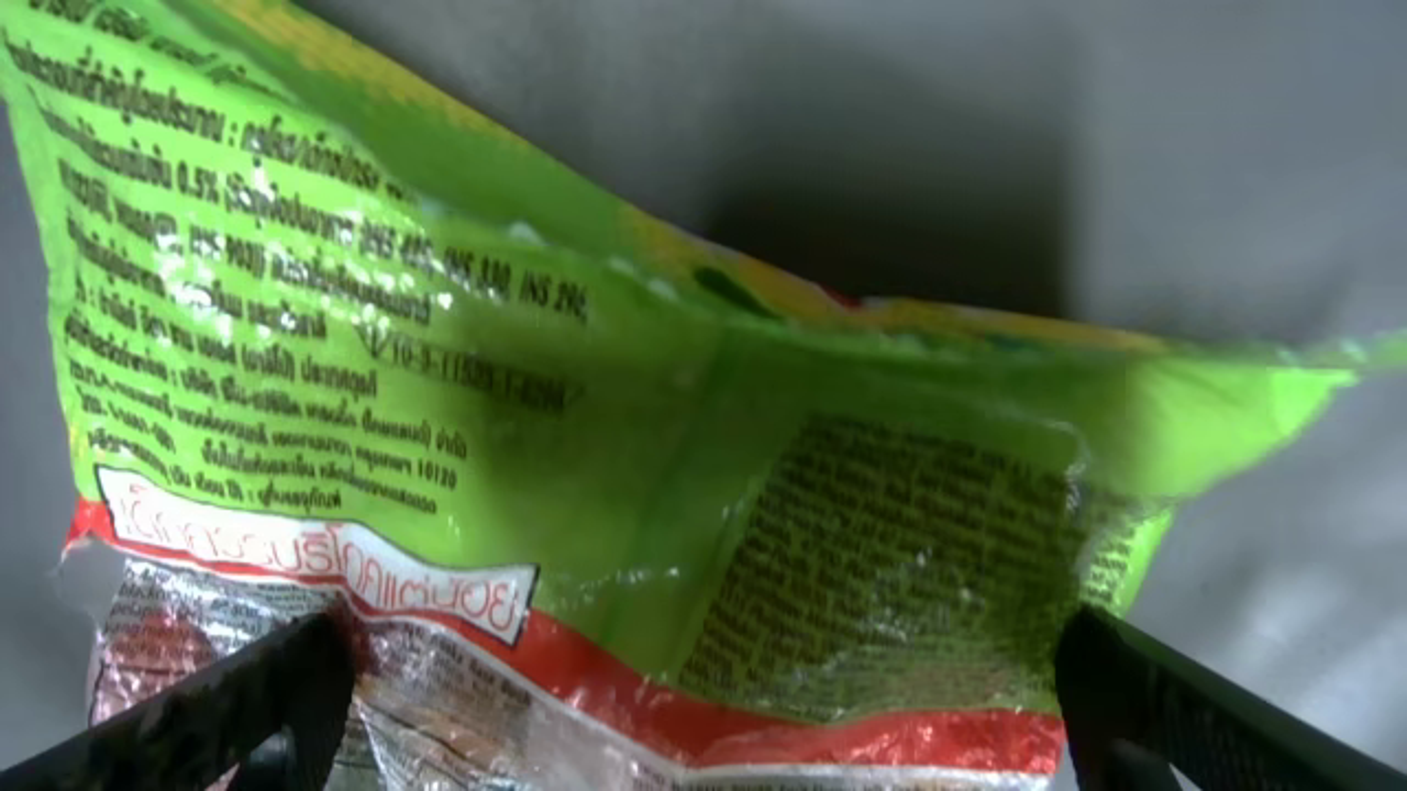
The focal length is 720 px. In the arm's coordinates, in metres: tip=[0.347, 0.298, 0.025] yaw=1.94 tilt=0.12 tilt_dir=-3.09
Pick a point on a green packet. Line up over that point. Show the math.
Green packet: pixel (715, 513)
Going straight down, the gripper lands at: (698, 649)
Offset right in the picture ≈ 0.001 m
Offset up in the picture ≈ 0.023 m
Picture right, in the arm's axes = (cos(yaw), sin(yaw)) = (cos(1.94), sin(1.94)) = (-0.361, 0.933)
Picture up, in the arm's axes = (-sin(yaw), cos(yaw)) = (-0.933, -0.361)
Move = offset right × picture right + offset up × picture up = 0.001 × (-0.361, 0.933) + 0.023 × (-0.933, -0.361) = (-0.022, -0.007) m
Target = tip + move = (0.347, 0.298) + (-0.022, -0.007) = (0.325, 0.291) m
Length of the move = √((-0.022)² + (-0.007)²) = 0.023 m
Lined up already (within 0.02 m)? 0.023 ≥ 0.02, so no
